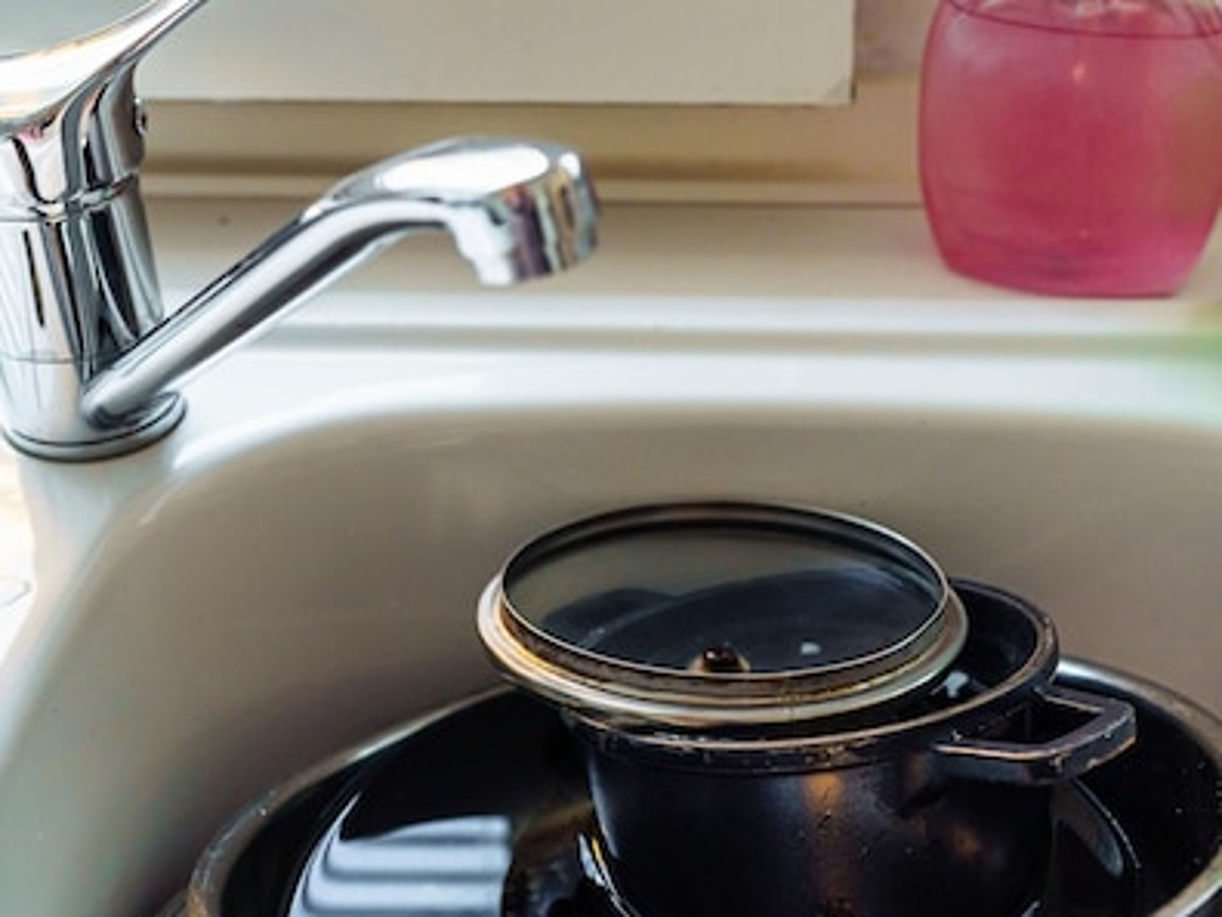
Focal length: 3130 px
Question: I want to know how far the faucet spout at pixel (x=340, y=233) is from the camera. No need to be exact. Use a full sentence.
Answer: In camera coordinates, the faucet spout at pixel (x=340, y=233) has a depth of 93 cm.

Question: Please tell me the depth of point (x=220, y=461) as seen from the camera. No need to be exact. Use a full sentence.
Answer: The z-distance from the camera to point (x=220, y=461) is 104 cm.

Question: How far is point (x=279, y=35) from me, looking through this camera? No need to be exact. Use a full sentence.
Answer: Point (x=279, y=35) appears at a camera distance of 118 cm.

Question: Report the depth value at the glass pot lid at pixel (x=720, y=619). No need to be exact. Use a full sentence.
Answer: In this image, the depth of the glass pot lid at pixel (x=720, y=619) is roughly 101 cm.

